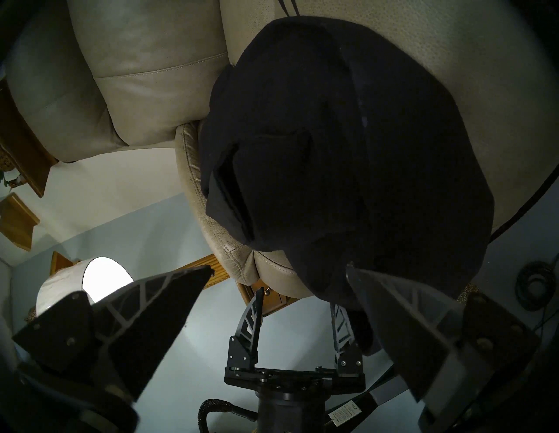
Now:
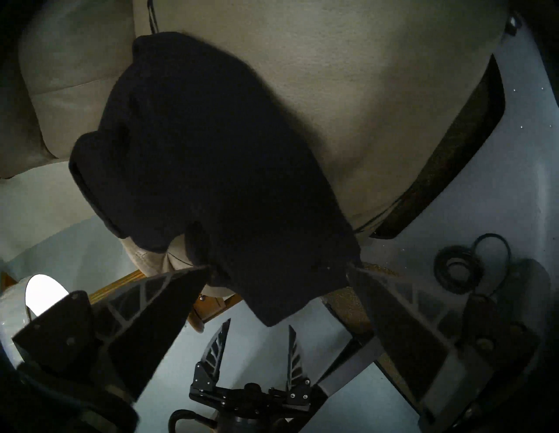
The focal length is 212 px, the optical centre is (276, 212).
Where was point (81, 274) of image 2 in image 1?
[144, 257]
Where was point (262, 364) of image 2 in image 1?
[313, 362]
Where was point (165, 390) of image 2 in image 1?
[214, 376]
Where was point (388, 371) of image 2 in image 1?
hidden
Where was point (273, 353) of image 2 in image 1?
[324, 353]
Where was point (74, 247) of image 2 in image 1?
[139, 230]
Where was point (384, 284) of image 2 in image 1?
on the gripper
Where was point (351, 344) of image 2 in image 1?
hidden
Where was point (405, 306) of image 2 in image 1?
on the gripper
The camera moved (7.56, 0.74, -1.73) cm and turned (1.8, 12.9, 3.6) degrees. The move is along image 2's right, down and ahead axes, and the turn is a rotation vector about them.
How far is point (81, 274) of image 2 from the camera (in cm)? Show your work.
In image 1: (144, 257)
Lens distortion: too large to triangulate
Estimated depth ~ 108.4 cm
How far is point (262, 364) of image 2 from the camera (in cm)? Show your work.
In image 1: (313, 362)
Lens distortion: too large to triangulate
Estimated depth ~ 97.2 cm
